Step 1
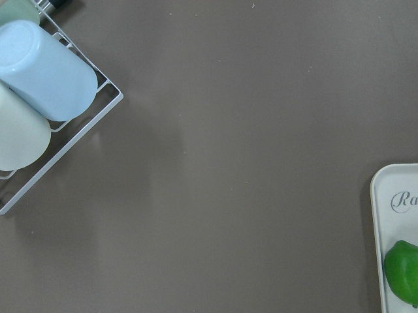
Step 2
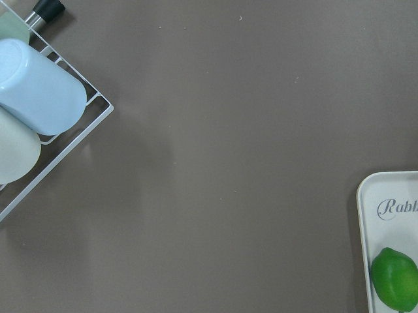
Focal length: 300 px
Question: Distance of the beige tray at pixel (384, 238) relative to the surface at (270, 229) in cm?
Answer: 13.7

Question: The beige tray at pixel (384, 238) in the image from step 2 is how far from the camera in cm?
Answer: 36.9

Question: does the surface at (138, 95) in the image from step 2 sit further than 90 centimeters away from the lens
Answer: No

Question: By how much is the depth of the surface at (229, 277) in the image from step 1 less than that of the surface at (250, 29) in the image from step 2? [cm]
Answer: 6.0

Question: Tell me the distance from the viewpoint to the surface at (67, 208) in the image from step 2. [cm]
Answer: 39.2

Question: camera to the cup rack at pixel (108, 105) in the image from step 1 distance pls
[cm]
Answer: 39.9

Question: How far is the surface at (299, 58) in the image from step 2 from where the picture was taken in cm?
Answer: 42.5

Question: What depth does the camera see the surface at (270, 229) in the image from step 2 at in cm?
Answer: 38.6

